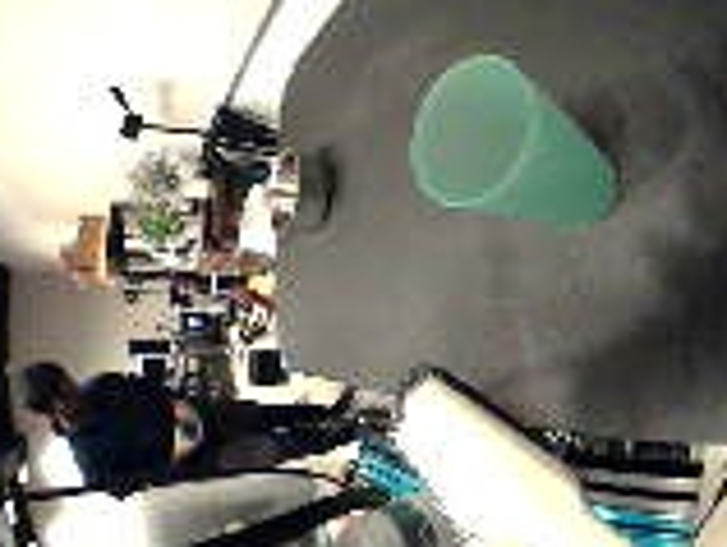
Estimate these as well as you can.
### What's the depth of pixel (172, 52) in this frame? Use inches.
36.6 in

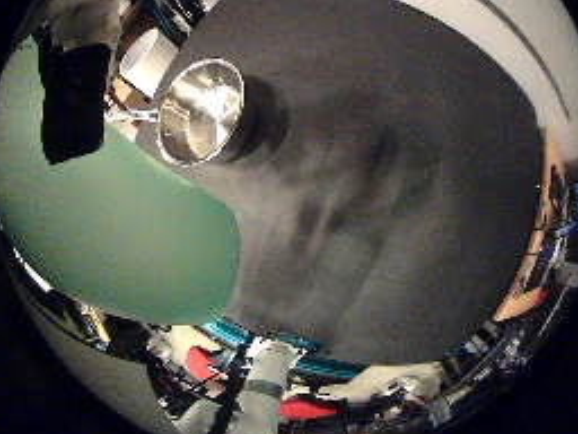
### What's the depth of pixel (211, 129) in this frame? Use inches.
11.5 in

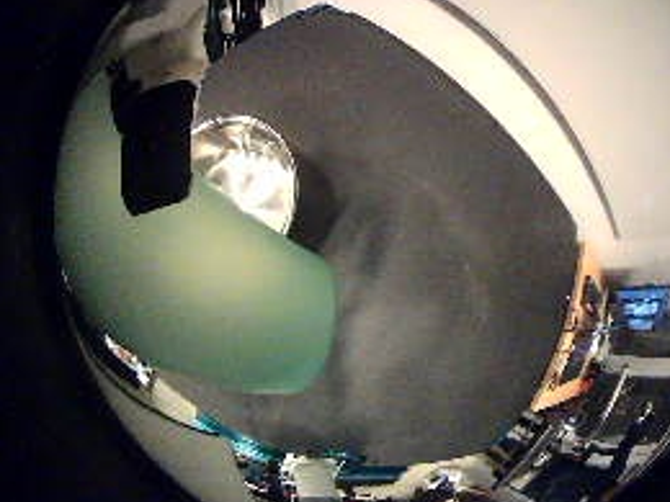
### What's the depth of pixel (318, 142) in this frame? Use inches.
11.3 in

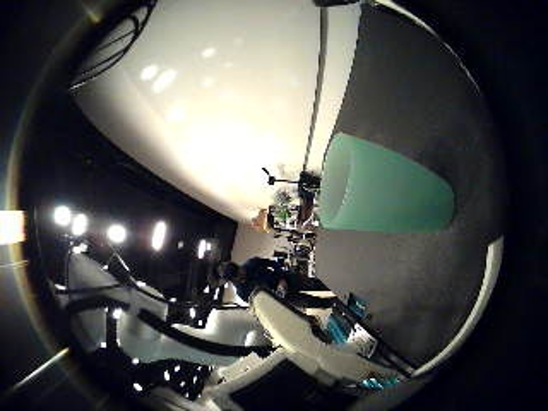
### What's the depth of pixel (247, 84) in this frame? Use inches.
23.1 in

